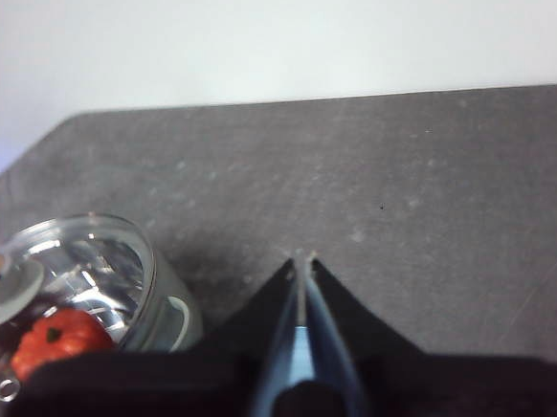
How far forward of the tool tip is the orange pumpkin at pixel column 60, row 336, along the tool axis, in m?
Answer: 0.196 m
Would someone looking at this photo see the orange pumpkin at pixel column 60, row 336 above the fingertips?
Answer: no
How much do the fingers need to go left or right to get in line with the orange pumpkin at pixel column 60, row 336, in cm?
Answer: left 21.4 cm
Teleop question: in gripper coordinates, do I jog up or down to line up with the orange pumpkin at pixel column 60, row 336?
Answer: down
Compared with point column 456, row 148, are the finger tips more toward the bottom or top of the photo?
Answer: bottom
